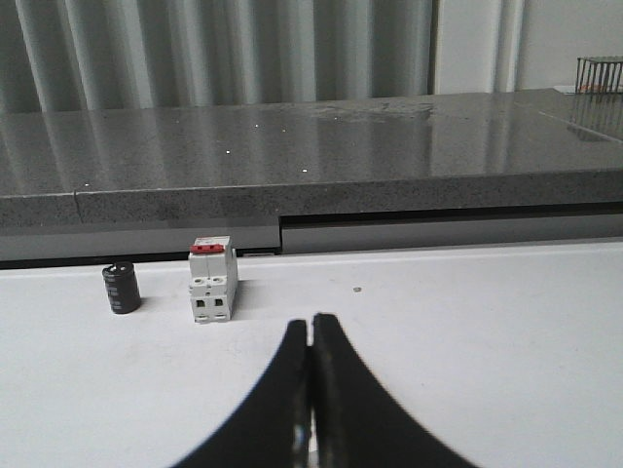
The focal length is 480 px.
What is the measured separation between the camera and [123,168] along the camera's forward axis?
631 millimetres

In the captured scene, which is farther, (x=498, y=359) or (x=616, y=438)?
(x=498, y=359)

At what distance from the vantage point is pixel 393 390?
376mm

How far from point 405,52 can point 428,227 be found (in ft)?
2.075

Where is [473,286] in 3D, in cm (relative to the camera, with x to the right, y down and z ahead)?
(17.5, 6.7, 51.1)

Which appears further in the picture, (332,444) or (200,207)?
(200,207)

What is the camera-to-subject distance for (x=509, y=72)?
1.084m

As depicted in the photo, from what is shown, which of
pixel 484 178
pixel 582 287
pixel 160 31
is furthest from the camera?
pixel 160 31

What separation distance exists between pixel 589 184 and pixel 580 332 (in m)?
0.199

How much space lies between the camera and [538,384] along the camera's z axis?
37.3 centimetres

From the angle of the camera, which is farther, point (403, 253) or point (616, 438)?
point (403, 253)

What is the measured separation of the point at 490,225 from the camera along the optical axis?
1.913 feet

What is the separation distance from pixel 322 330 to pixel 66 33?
116.0 cm

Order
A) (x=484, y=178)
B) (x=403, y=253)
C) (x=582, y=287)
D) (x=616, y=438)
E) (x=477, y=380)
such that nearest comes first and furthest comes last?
(x=616, y=438), (x=477, y=380), (x=582, y=287), (x=484, y=178), (x=403, y=253)

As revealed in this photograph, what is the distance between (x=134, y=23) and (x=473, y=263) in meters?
0.851

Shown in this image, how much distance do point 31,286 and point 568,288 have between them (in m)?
0.592

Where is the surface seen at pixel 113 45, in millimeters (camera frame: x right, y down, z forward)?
(-425, -386, 1055)

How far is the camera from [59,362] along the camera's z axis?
0.427m

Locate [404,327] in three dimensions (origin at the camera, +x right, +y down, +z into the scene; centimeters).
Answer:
(9.0, 9.8, 45.0)

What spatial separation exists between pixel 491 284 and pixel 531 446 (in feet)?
0.699

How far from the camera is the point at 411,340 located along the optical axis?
43.1cm

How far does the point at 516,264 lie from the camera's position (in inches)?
21.60

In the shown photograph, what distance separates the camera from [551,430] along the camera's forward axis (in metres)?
0.333
